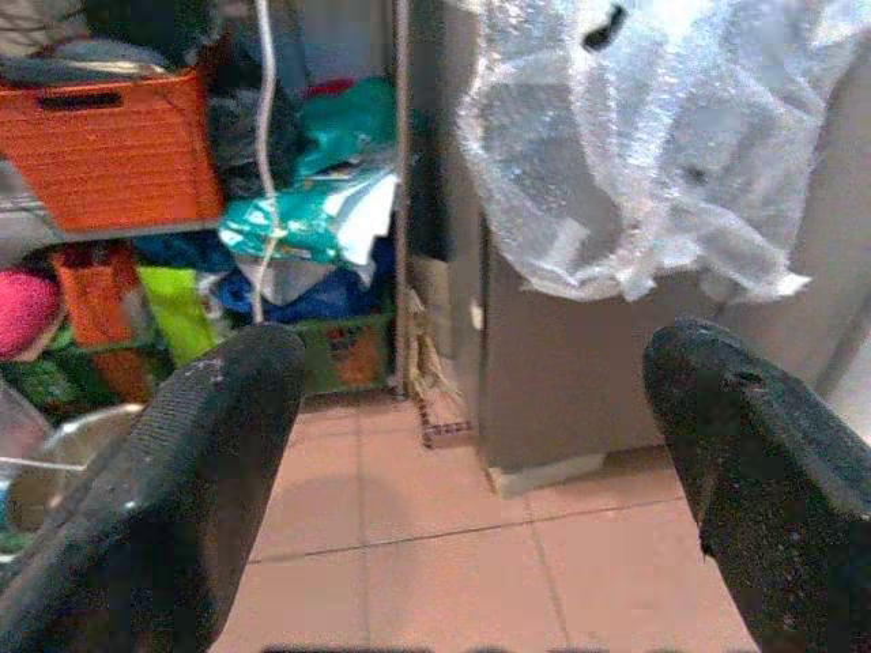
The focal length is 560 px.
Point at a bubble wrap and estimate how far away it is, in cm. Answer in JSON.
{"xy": [640, 150], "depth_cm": 49.6}
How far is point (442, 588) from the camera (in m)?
0.843
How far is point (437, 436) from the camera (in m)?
1.008
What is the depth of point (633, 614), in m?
0.807
